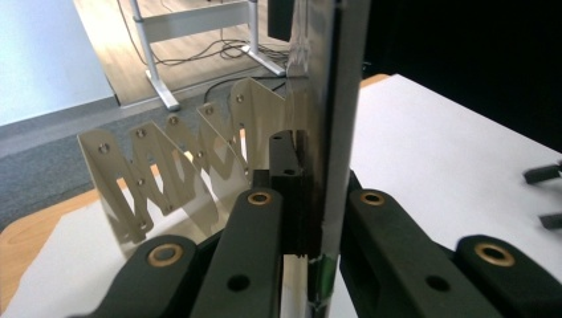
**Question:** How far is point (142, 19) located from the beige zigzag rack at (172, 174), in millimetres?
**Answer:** 1673

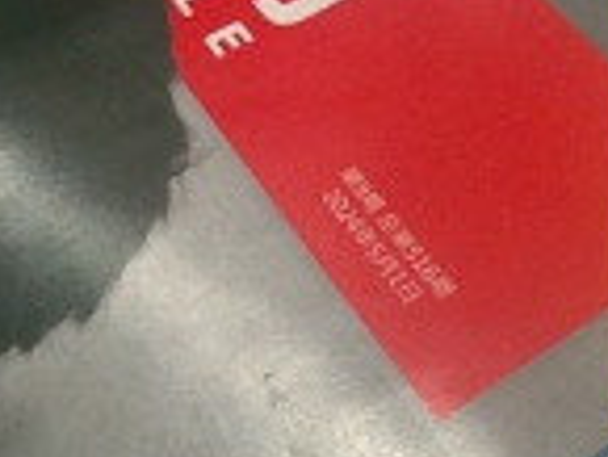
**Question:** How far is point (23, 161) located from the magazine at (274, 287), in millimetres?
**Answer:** 39

